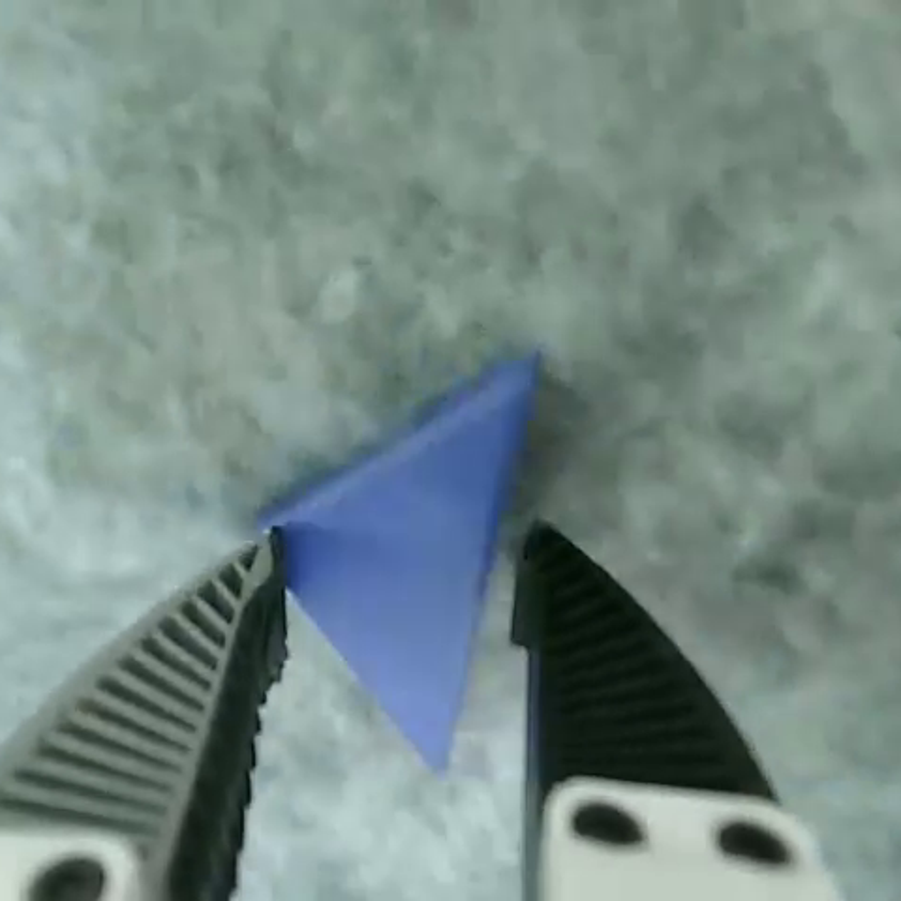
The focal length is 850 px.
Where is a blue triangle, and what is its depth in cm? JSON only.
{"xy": [415, 498], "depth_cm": 11.4}
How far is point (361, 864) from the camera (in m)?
0.15
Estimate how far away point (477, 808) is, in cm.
14.4
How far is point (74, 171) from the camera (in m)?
0.11
